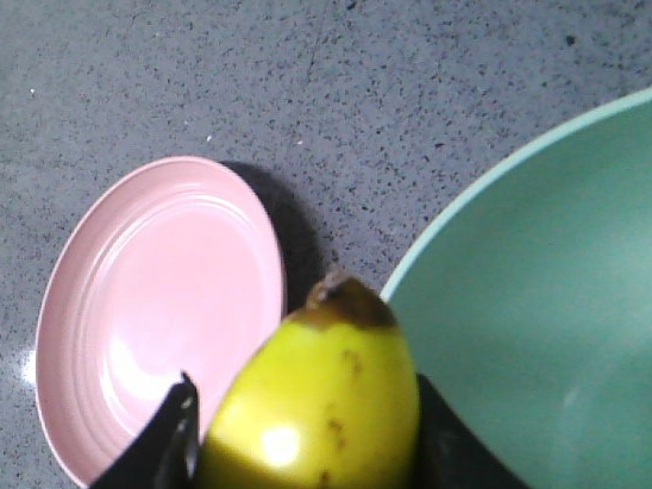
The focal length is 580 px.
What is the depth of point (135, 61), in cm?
45.7
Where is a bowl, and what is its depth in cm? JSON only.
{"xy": [518, 298], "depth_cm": 19.9}
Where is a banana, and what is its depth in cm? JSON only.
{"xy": [303, 471], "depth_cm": 7.9}
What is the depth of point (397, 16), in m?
0.323
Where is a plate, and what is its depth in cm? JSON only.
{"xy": [167, 286], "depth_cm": 35.9}
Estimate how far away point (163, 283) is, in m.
0.362
